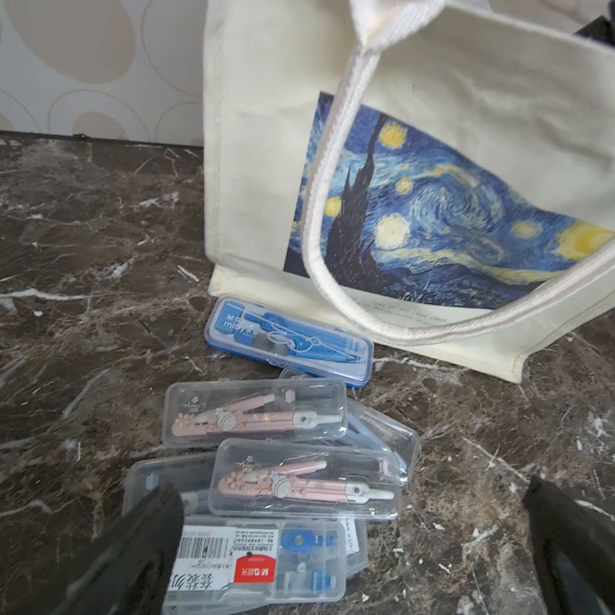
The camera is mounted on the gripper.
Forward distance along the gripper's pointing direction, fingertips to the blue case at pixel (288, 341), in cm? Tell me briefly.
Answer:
Something like 21.6 centimetres.
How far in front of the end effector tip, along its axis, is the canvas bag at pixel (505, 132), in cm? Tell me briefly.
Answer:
I'd say 14.8 centimetres.
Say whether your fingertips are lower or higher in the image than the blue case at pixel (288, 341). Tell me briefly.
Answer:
The fingertips are lower in the image.
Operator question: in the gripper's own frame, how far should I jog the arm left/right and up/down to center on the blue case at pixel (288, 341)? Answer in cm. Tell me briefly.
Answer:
It's 6.1 centimetres left and 8.7 centimetres down.
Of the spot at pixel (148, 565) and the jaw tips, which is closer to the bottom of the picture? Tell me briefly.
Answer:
The spot at pixel (148, 565) is nearer the bottom of the picture than the jaw tips.
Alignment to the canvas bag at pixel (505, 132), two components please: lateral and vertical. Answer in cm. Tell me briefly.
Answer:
Just 8.4 centimetres right and 8.2 centimetres up.
